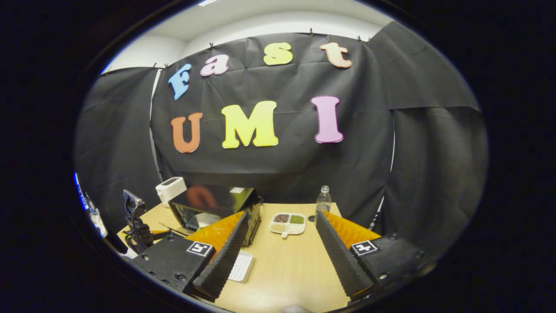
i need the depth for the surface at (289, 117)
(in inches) Approximately 29.0 in
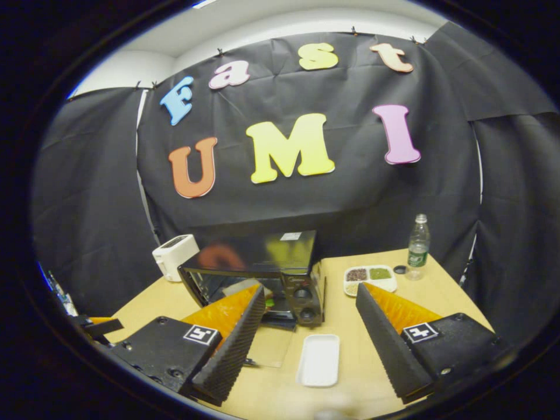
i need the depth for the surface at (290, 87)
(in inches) Approximately 26.3 in
